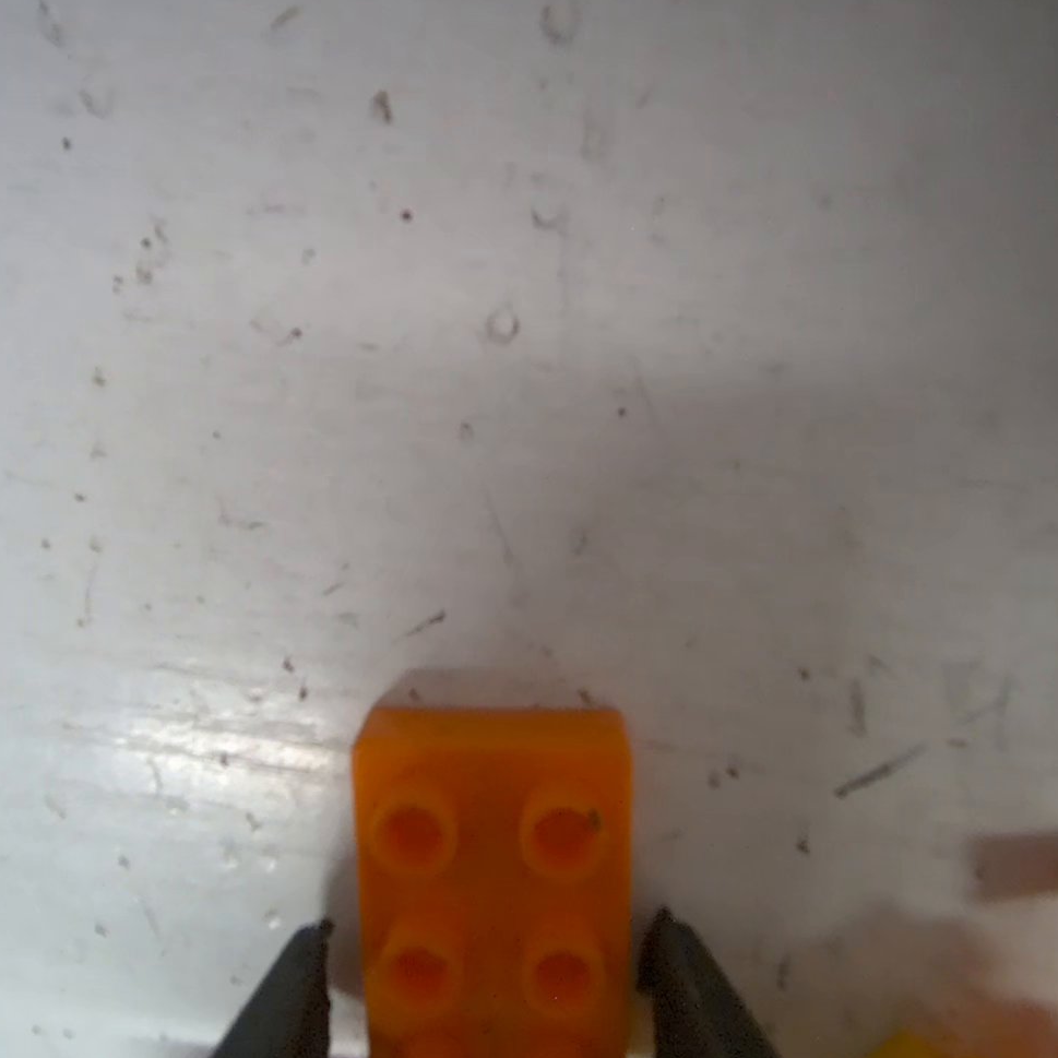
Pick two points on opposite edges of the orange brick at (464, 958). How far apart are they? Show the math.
Actual span ~ 3.0 cm
Opposite edges: (363, 958), (629, 958)
Span in the image = 629 - 363 = 266 px
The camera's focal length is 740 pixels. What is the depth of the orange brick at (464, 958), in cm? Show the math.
Depth = focal length * actual span / span in the image = 740 * 3.0 / 266 = 8.3 cm
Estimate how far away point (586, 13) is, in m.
0.07
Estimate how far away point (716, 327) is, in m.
0.08
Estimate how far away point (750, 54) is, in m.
0.07
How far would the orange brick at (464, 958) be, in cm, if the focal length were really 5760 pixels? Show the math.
Depth = focal length * actual span / span in the image = 5760 * 3.0 / 266 = 65.0 cm
